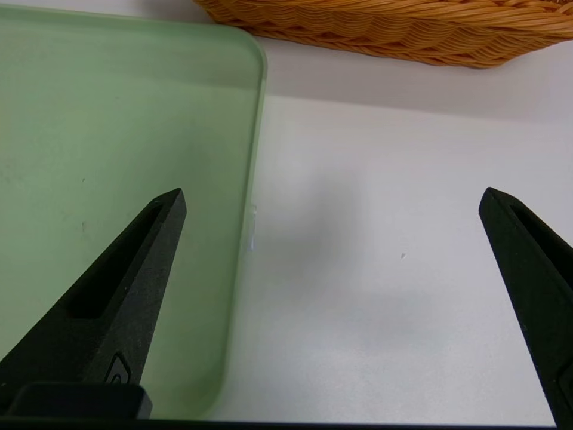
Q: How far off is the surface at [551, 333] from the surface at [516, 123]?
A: 248 mm
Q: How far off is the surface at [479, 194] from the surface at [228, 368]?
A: 203 mm
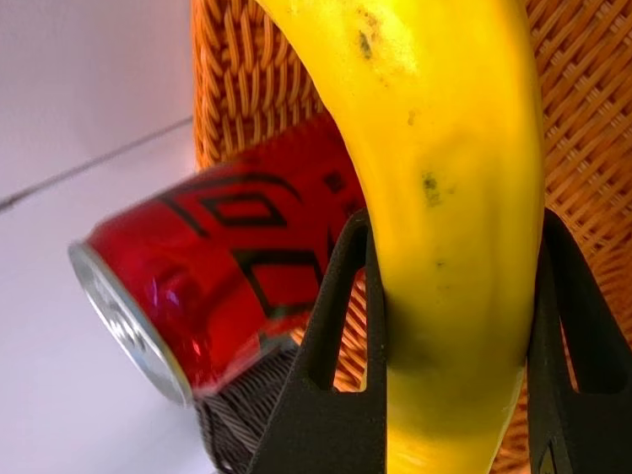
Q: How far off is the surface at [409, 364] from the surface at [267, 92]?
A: 144 mm
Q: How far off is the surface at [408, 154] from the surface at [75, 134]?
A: 288 mm
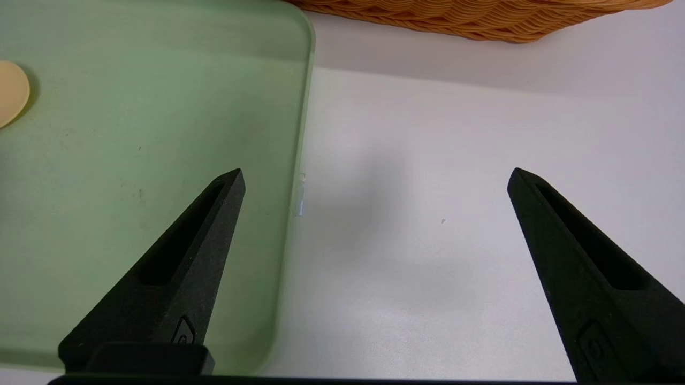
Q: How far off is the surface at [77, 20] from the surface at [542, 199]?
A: 337 mm
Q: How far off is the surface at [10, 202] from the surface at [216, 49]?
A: 177 mm
